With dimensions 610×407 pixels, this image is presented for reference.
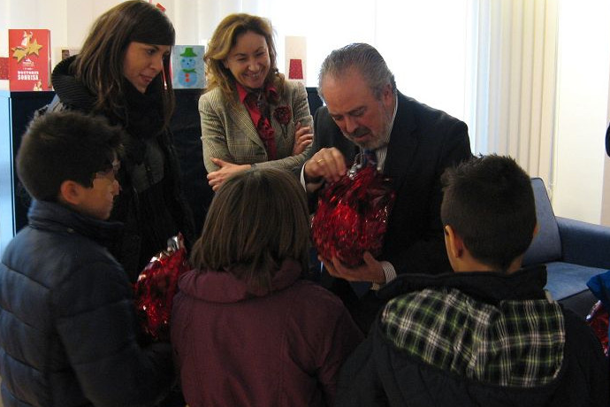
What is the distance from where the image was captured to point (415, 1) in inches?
180

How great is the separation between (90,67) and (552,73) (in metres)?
4.01

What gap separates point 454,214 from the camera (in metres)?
1.39

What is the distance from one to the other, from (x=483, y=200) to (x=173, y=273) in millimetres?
724

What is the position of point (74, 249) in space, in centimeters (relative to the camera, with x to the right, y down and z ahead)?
(-48, 10, 153)

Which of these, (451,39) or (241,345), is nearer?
(241,345)

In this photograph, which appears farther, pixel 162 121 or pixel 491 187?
pixel 162 121

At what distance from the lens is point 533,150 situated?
5.33m

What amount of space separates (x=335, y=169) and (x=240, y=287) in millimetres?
505

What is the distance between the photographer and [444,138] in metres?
1.87

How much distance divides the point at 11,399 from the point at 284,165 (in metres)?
1.24

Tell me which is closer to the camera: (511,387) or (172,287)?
(511,387)

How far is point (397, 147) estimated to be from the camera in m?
1.89

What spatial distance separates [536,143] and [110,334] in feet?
14.5

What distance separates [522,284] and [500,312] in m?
0.07

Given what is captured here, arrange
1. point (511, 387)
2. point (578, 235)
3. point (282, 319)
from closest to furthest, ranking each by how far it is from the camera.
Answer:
point (511, 387)
point (282, 319)
point (578, 235)

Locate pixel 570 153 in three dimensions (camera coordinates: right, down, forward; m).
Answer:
(1.98, -0.37, 5.34)

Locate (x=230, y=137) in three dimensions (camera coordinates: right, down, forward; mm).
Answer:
(-277, -244, 2681)

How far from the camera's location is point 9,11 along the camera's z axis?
126 inches

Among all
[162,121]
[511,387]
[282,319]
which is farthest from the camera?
[162,121]

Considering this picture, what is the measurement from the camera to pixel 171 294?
1.64 metres

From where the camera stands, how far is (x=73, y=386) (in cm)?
158

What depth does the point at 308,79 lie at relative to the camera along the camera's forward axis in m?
4.09
